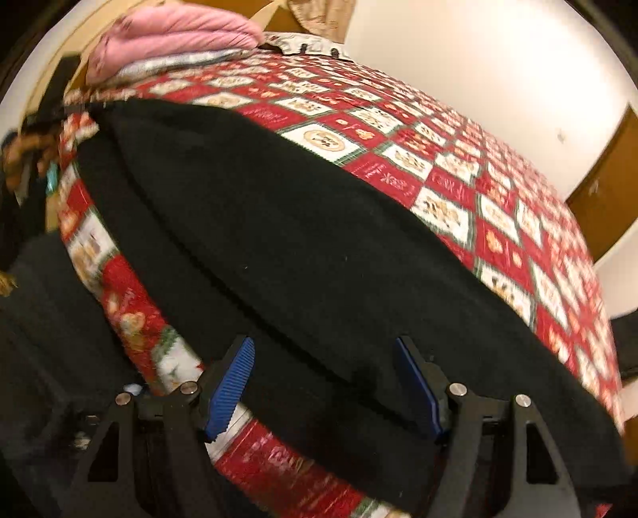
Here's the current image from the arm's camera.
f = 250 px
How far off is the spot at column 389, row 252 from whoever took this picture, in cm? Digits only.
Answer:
18.5
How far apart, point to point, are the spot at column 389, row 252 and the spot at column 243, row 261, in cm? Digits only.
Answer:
10.8
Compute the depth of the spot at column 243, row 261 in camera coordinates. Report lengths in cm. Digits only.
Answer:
15.8
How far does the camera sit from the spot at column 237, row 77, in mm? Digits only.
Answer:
394
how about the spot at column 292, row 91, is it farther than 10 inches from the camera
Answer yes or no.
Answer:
Yes
